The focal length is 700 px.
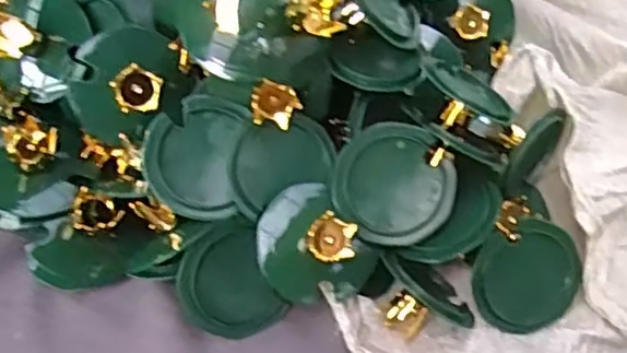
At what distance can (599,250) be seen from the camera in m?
0.457

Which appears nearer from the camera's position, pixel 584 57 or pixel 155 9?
pixel 155 9

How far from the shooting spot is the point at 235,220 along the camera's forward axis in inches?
17.12

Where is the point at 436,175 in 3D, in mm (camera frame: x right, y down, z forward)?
(80, -1, 446)

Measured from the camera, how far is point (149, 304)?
1.583 feet

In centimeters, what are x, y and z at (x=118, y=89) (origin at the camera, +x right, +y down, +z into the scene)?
(-11.7, -5.3, 44.0)

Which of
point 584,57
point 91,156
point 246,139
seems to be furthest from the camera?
point 584,57

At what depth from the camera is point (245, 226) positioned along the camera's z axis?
434 millimetres

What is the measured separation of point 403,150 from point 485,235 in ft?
0.252

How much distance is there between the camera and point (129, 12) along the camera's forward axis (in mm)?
473

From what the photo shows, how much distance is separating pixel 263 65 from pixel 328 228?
0.120 m

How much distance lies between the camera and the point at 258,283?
444 millimetres

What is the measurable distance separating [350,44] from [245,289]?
18.2cm

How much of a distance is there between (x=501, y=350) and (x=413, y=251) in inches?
3.40

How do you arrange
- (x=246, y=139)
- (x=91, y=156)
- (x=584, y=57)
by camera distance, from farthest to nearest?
(x=584, y=57), (x=91, y=156), (x=246, y=139)

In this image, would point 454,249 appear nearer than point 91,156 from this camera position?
Yes

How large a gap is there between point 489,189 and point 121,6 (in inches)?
10.71

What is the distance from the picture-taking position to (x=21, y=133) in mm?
454

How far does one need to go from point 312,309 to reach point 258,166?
4.06 inches

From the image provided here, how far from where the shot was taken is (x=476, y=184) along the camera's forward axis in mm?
449

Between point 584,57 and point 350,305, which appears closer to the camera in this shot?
point 350,305

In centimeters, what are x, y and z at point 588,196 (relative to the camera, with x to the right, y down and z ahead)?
(18.3, 1.3, 45.0)

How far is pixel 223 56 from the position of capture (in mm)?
507
